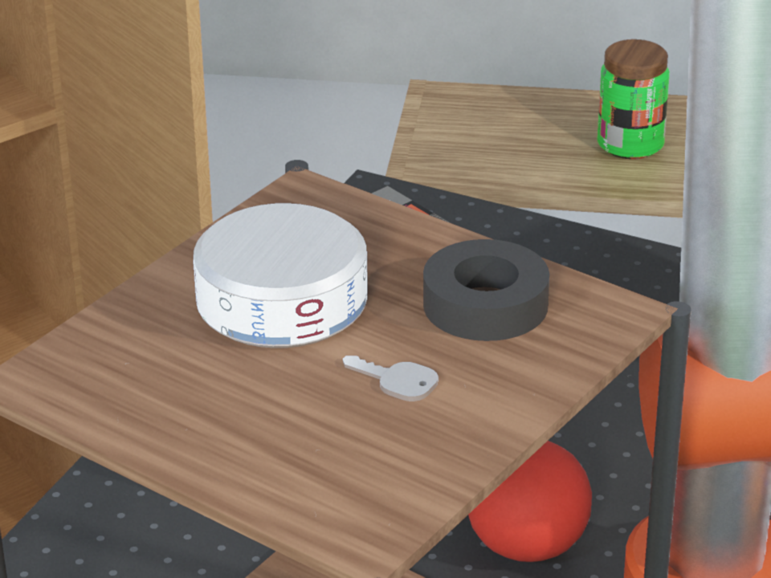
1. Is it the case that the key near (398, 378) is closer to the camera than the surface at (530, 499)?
yes
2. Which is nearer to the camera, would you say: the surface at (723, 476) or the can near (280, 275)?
the can near (280, 275)
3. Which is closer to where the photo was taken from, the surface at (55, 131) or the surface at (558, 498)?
the surface at (558, 498)
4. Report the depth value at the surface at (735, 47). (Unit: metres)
1.07m
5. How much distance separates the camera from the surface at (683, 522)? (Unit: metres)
1.22m
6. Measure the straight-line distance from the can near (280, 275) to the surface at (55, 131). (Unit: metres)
1.35m
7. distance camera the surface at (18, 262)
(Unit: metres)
2.54m
